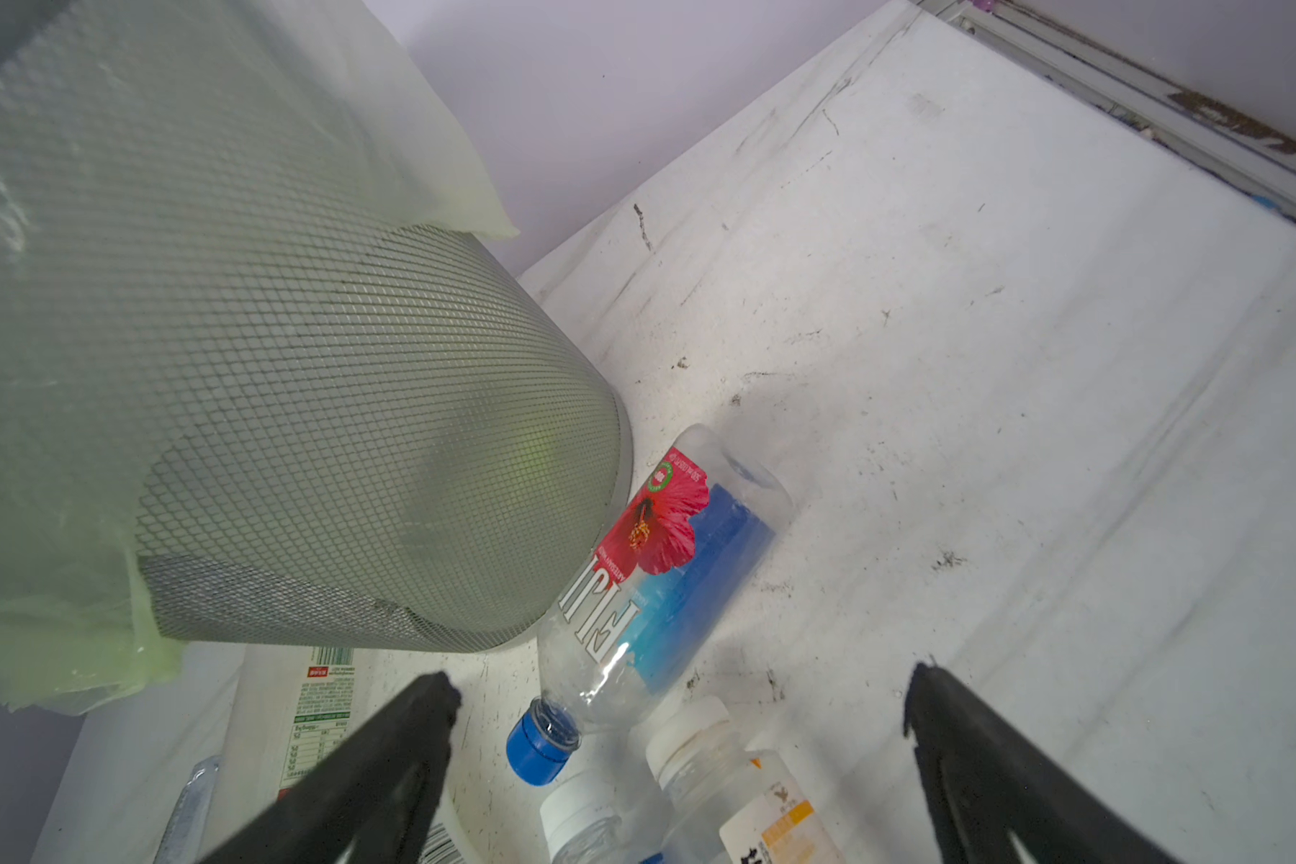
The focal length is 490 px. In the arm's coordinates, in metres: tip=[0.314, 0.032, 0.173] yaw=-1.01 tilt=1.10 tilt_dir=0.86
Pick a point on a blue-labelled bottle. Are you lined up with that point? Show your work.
Blue-labelled bottle: at (628, 625)
Going straight down, the gripper lands at: (858, 727)
Gap right in the picture ≈ -0.081 m
Gap up in the picture ≈ 0.035 m
Picture right, in the arm's axes = (cos(yaw), sin(yaw)) = (cos(-1.01), sin(-1.01)) = (0.532, -0.847)
Picture up, in the arm's axes = (-sin(yaw), cos(yaw)) = (0.847, 0.532)
Move = gap right · picture right + gap up · picture up = -0.081 · (0.532, -0.847) + 0.035 · (0.847, 0.532) = (-0.013, 0.087) m
Target = tip + move = (0.314, 0.032) + (-0.013, 0.087) = (0.301, 0.119) m
Length of the move = √((-0.013)² + 0.087²) = 0.088 m
Lined up (within 0.02 m)? 0.088 ≥ 0.02, so no
